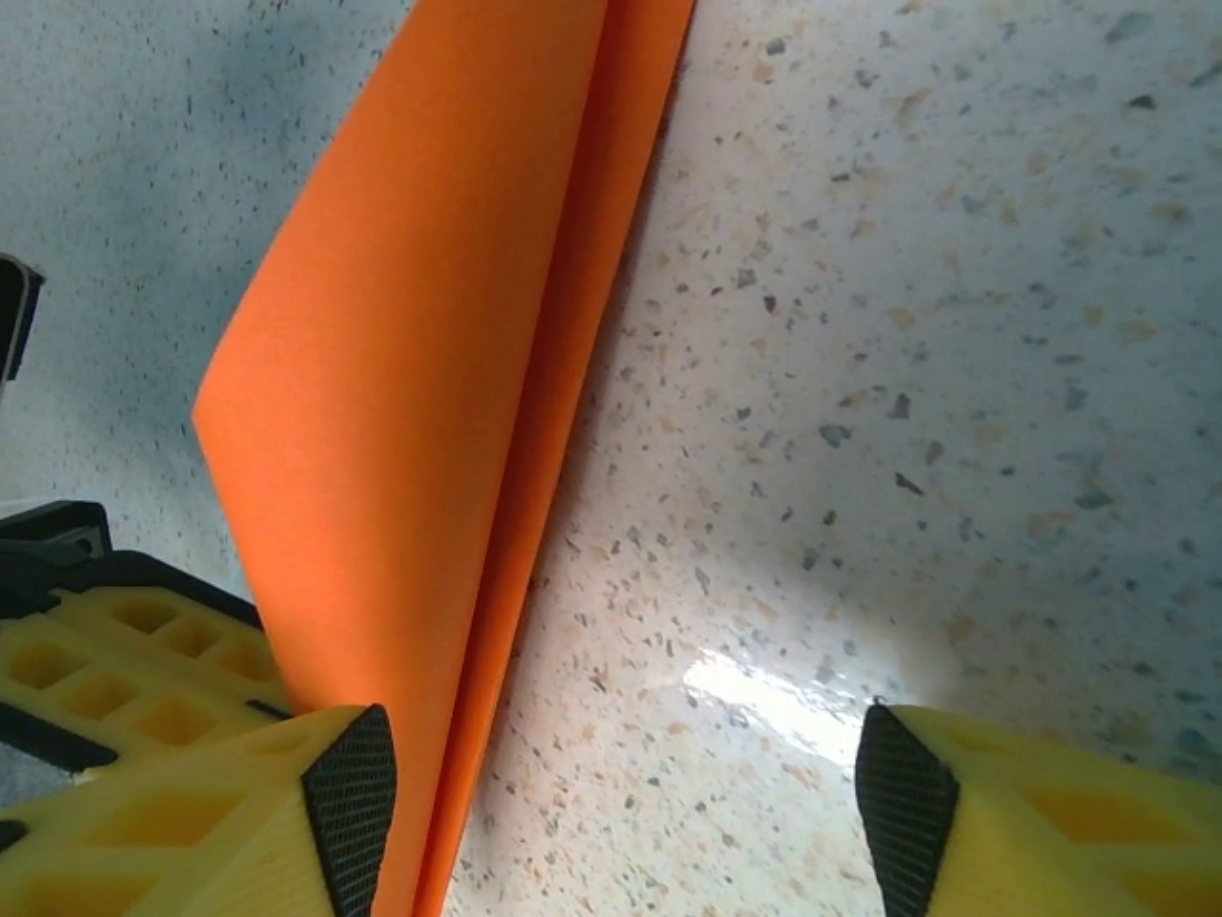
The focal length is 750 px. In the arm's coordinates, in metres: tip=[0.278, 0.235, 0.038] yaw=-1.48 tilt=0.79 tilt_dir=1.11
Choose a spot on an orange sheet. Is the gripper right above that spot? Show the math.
Orange sheet: pixel (388, 396)
Going straight down, the gripper lands at: (753, 675)
Error right in the picture ≈ -0.033 m
Error up in the picture ≈ 0.043 m
Picture right, in the arm's axes = (cos(yaw), sin(yaw)) = (cos(-1.48), sin(-1.48)) = (0.091, -0.996)
Picture up, in the arm's axes = (-sin(yaw), cos(yaw)) = (0.996, 0.091)
Move = error right × picture right + error up × picture up = -0.033 × (0.091, -0.996) + 0.043 × (0.996, 0.091) = (0.040, 0.037) m
Goal = tip + move = (0.278, 0.235) + (0.040, 0.037) = (0.318, 0.272) m
Length of the move = √(0.040² + 0.037²) = 0.054 m
Lined up (within 0.02 m)? 0.054 ≥ 0.02, so no
